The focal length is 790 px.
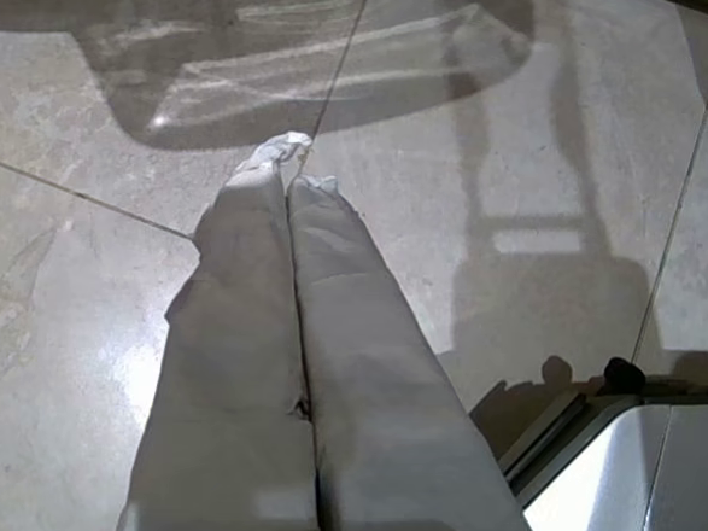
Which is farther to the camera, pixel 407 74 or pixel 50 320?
pixel 407 74

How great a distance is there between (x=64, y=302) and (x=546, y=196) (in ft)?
1.467

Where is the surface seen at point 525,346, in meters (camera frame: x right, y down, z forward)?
(0.145, 0.071, 0.736)

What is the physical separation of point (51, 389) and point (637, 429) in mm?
453

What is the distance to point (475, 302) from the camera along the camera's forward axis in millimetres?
734

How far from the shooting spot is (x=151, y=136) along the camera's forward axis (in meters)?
0.700

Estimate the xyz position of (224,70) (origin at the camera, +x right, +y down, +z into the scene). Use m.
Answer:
(-0.122, -0.182, 0.721)

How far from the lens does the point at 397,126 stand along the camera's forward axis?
74.3 cm

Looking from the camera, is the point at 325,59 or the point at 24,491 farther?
the point at 325,59

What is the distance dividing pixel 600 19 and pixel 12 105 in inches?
22.10

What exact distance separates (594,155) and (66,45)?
500 millimetres

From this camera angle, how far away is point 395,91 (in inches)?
29.43

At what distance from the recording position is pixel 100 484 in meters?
0.652

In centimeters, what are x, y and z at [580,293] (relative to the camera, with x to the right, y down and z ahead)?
(19.6, 2.5, 75.2)

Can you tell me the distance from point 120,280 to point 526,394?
1.215 ft

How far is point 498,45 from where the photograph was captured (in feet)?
2.534

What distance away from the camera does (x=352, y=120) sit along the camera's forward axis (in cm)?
73.7

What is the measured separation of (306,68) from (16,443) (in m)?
0.427

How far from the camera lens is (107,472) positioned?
65.4 cm

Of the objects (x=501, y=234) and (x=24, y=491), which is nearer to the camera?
(x=24, y=491)

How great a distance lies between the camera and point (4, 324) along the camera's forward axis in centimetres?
65.3
